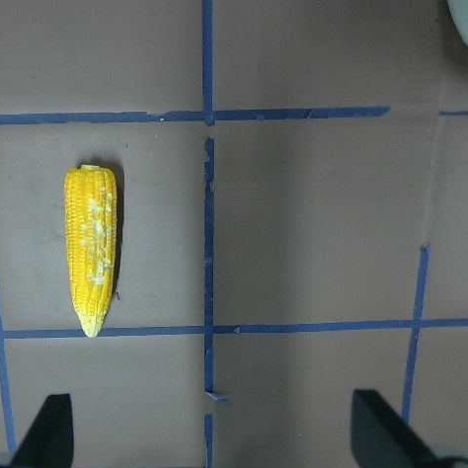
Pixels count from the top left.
How much farther forward along the gripper's pointing direction is the corn at (89, 185) than the fingertips, in metres? Just the number.
Answer:
0.282
gripper has to go right for the corn at (89, 185)?
Answer:
no
